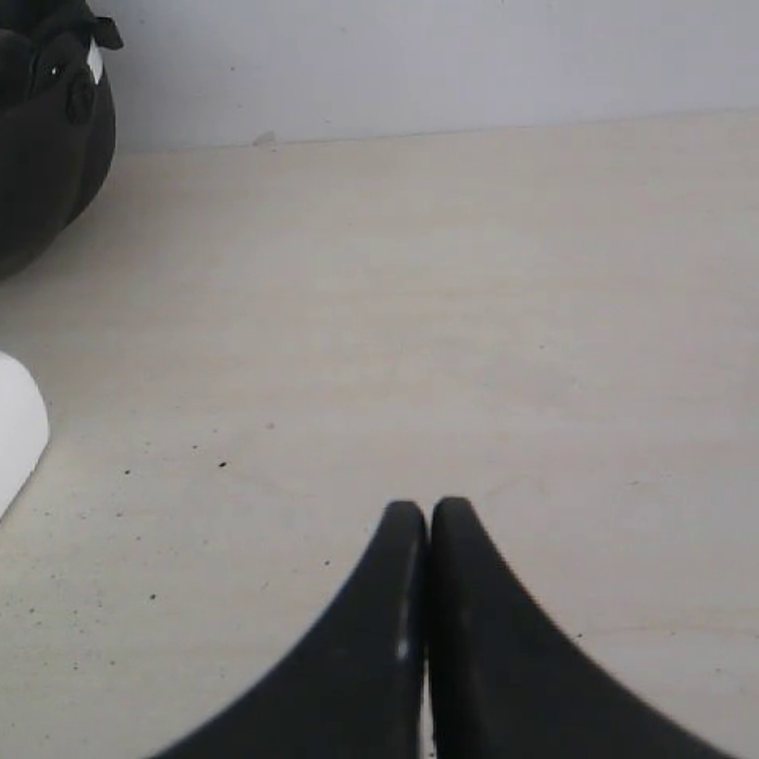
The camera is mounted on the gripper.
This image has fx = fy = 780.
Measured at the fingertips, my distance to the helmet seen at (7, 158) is 41.1 centimetres.
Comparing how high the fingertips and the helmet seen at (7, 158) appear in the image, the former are lower.
